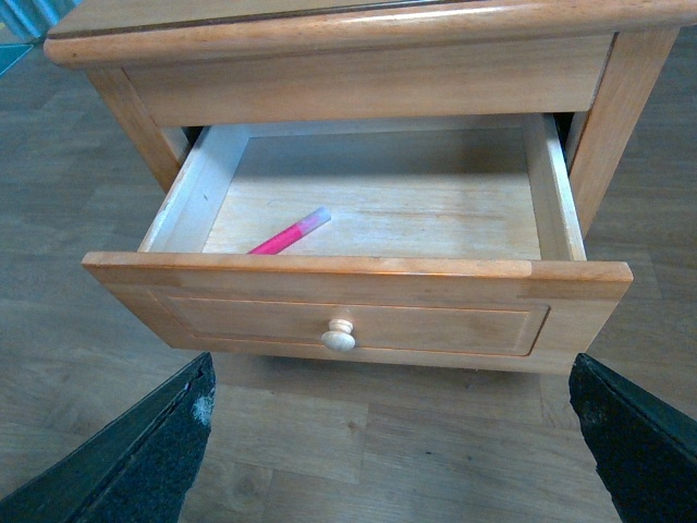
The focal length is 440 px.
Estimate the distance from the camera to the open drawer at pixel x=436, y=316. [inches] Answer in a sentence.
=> The open drawer at pixel x=436, y=316 sits about 12.1 inches away.
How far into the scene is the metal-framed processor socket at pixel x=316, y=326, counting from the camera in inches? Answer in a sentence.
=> No metal-framed processor socket in view, so I can't say.
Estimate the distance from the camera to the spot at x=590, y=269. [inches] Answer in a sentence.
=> The spot at x=590, y=269 sits about 10.0 inches away.
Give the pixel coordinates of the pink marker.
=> x=288, y=232
